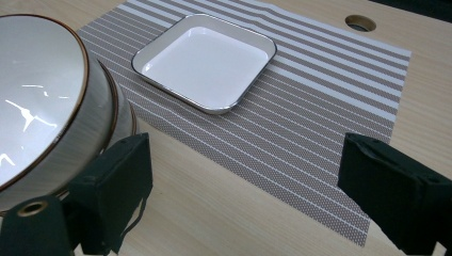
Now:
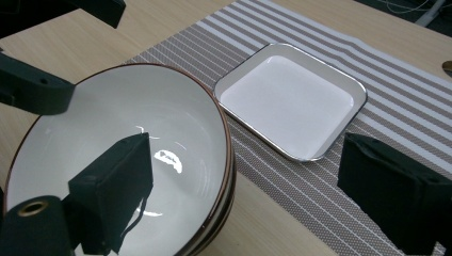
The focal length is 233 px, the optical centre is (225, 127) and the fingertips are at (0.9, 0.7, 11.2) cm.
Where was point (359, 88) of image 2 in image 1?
[271, 44]
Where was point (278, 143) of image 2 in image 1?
[197, 101]
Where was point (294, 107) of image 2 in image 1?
[213, 69]
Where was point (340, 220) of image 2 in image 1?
[259, 158]
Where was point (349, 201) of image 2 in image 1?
[266, 141]
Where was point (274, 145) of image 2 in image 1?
[193, 103]
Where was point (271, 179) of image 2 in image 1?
[192, 133]
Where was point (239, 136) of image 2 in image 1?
[161, 101]
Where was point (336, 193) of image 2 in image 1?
[252, 135]
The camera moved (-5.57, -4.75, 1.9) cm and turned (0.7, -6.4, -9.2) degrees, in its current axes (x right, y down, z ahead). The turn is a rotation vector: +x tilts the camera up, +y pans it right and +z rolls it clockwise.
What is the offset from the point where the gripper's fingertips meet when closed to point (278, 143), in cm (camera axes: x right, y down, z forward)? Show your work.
Same point in image 1: (197, 101)
Lens distortion: small
Without the rotation = (197, 101) rotated by (-0.7, 6.4, 9.2) degrees = (227, 102)
Parallax in x = 227 − 278 = -51 px
Pixels from centre = 227 − 225 = 2 px
Depth = (focal length × move right − pixels from centre × move ahead) ÷ parallax = (233 × (-5.57) − 2 × 1.9) ÷ (-51) = (-1297.81 − 3.8) ÷ (-51) = -1301.61 ÷ (-51) = 25.5 cm
Right of the camera = (x − centre x) × depth ÷ focal length = (278 − 225) × 25.5 ÷ 233 = 5.8 cm
Down from the camera = (y − centre y) × depth ÷ focal length = (143 − 127) × 25.5 ÷ 233 = 1.8 cm
Offset = (right, down, depth) − fingertips = (5.8, 1.8, 25.5) − (0.9, 0.7, 11.2) = (4.9, 1.1, 14.3) cm
Between the fingers? no
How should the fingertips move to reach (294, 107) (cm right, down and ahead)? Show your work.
Same point in image 1: (213, 69)
Lens distortion: small
Without the rotation = (213, 69) rotated by (-0.7, 6.4, 9.2) degrees = (248, 73)
Parallax in x = 248 − 294 = -46 px
Pixels from centre = 248 − 225 = 23 px
Depth = (focal length × move right − pixels from centre × move ahead) ÷ parallax = (233 × (-5.57) − 23 × 1.9) ÷ (-46) = (-1297.81 − 43.7) ÷ (-46) = -1341.51 ÷ (-46) = 29.2 cm
Right of the camera = (x − centre x) × depth ÷ focal length = (294 − 225) × 29.2 ÷ 233 = 8.6 cm
Down from the camera = (y − centre y) × depth ÷ focal length = (107 − 127) × 29.2 ÷ 233 = -2.5 cm
Offset = (right, down, depth) − fingertips = (8.6, -2.5, 29.2) − (0.9, 0.7, 11.2) = (7.7, -3.2, 18.0) cm
Between the fingers? no
